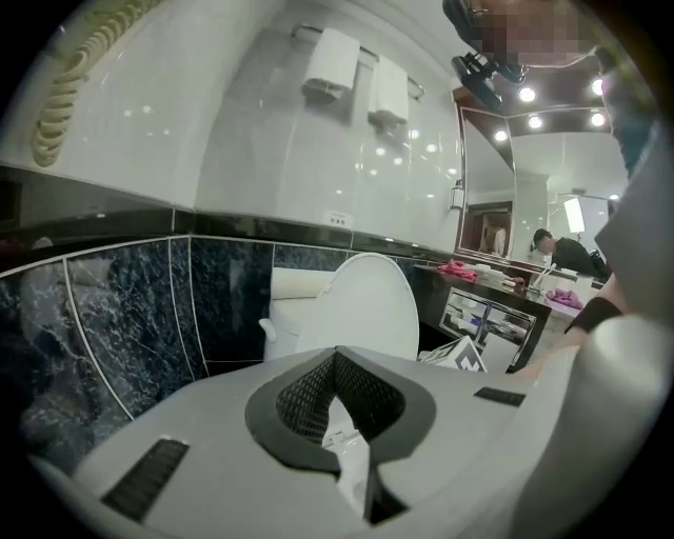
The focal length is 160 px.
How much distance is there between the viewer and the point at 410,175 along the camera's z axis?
22.03 inches

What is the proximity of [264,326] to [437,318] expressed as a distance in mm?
614

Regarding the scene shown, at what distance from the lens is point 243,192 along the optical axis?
0.36m

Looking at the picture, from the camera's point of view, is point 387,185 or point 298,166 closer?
point 298,166

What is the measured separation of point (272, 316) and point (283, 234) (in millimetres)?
218

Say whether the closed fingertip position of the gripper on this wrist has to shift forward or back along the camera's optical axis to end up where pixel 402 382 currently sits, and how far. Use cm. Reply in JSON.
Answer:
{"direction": "back", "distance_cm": 4.9}

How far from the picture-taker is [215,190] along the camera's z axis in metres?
0.33

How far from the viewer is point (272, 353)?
1.101ft

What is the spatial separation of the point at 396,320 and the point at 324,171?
46.6cm

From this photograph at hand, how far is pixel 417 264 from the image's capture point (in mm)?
676

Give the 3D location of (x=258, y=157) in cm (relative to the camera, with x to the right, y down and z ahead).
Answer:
(-20.0, -29.0, 34.9)

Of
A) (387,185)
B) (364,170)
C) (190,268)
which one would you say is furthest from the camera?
(387,185)

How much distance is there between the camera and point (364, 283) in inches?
13.25

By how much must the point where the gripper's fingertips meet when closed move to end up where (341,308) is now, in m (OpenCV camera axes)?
(0.007, 0.031, 0.204)

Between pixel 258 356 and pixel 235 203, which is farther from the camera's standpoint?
pixel 258 356

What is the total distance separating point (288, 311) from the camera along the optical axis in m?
0.35

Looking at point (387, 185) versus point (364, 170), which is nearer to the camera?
point (364, 170)

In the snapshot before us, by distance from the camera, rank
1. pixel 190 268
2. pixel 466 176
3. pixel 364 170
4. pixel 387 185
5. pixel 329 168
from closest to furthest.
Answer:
pixel 190 268 < pixel 329 168 < pixel 364 170 < pixel 387 185 < pixel 466 176

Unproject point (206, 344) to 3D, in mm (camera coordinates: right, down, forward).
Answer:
(-395, 242, 389)

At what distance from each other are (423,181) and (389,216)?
0.27 meters

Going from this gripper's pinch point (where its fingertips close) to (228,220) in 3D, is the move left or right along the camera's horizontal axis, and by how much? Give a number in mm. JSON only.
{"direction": "left", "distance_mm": 280}

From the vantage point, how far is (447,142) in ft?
2.06

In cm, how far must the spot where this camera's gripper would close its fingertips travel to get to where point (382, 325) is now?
30.1

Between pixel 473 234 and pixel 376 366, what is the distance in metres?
1.07

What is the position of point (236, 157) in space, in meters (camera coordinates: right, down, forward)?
(-0.253, -0.285, 0.326)

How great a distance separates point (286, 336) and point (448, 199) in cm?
93.4

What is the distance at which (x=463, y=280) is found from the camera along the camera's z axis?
0.47 m
